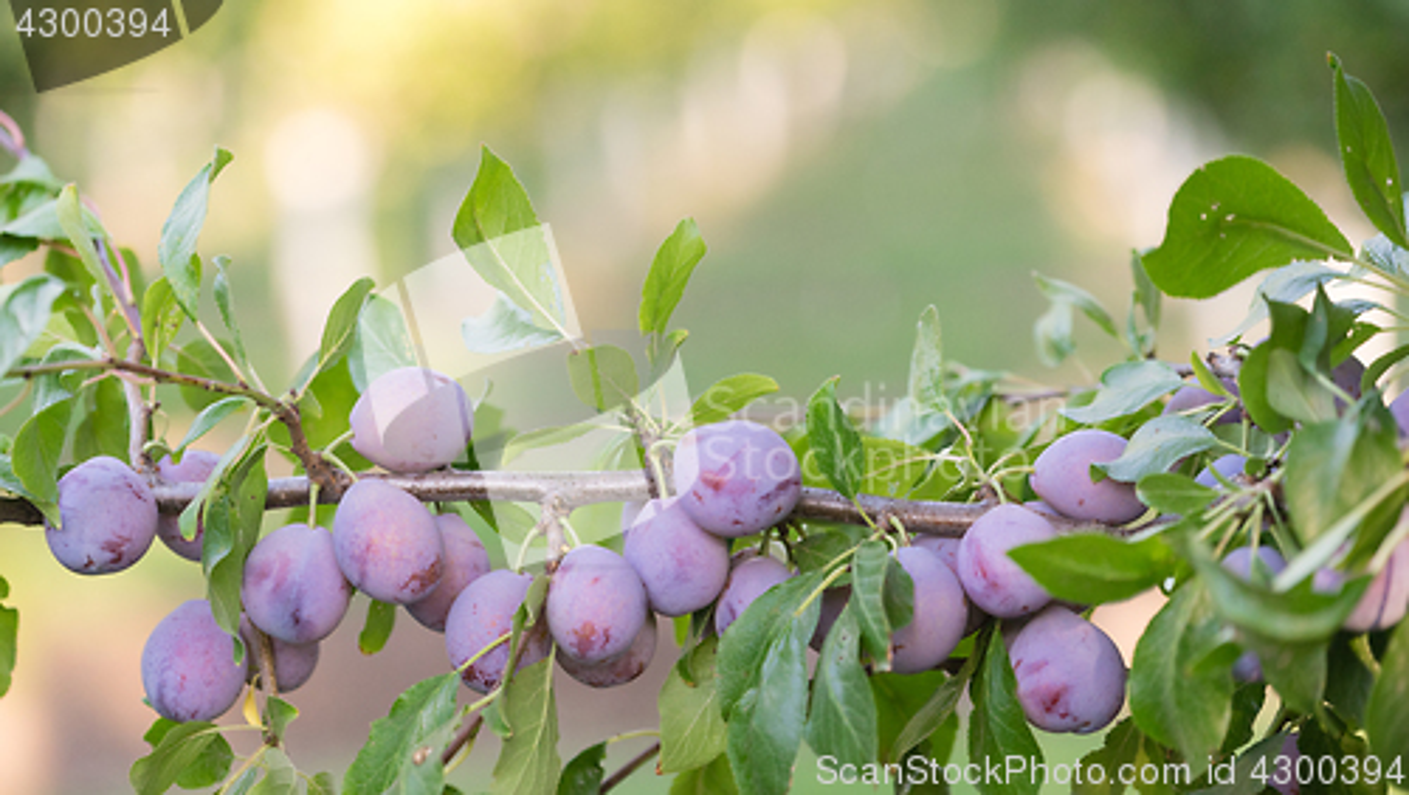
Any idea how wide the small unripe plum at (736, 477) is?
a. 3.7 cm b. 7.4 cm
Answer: a
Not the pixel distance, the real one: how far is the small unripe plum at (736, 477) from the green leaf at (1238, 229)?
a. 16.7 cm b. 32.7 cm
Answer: a
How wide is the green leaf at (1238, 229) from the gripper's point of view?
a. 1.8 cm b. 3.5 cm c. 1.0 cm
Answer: b
